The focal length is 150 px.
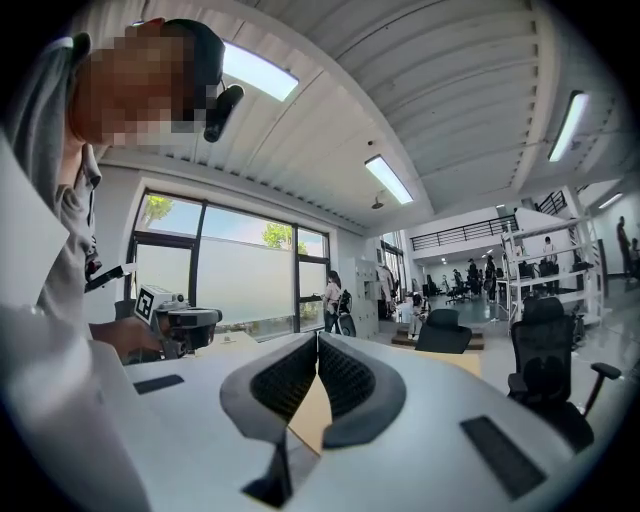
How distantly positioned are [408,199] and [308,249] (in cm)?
213.0

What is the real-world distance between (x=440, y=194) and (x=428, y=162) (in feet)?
3.519

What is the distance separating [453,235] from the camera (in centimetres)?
403.8

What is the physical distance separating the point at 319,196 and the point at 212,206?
180.3 centimetres

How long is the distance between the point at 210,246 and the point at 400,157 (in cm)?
279.1

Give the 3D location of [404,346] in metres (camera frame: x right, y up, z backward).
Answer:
(1.703, -1.719, -2.493)

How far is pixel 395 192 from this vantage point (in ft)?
6.161

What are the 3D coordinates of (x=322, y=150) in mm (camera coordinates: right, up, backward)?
(56, 1322, -1605)

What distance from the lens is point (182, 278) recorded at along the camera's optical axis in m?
1.657

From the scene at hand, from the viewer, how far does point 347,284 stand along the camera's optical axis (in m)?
3.048

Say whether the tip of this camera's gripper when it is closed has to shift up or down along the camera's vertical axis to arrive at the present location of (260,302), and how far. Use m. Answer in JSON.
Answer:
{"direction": "down", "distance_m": 0.665}

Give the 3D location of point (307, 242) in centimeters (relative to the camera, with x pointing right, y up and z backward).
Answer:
(-22.7, 36.2, -326.0)

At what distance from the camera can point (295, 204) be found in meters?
2.588

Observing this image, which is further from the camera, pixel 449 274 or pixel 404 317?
pixel 449 274

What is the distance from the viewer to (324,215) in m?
3.058

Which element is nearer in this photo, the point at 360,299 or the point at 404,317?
the point at 360,299

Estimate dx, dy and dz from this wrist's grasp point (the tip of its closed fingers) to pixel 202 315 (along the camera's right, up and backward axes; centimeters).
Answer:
(-20.9, -5.3, -12.7)

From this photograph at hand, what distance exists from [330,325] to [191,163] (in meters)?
3.233

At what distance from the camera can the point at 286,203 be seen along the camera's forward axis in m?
2.461

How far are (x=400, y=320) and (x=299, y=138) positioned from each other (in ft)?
13.847

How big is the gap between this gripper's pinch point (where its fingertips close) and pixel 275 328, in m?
2.739

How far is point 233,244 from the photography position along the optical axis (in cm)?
220.1

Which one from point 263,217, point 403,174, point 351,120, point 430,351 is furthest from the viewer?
point 263,217

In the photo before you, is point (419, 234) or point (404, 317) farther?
point (419, 234)

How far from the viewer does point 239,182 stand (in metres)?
1.935

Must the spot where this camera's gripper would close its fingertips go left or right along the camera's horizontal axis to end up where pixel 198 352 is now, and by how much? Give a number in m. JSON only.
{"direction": "left", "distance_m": 1.011}

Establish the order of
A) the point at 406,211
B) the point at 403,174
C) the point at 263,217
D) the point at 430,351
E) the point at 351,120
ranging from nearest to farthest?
the point at 430,351 → the point at 351,120 → the point at 403,174 → the point at 263,217 → the point at 406,211
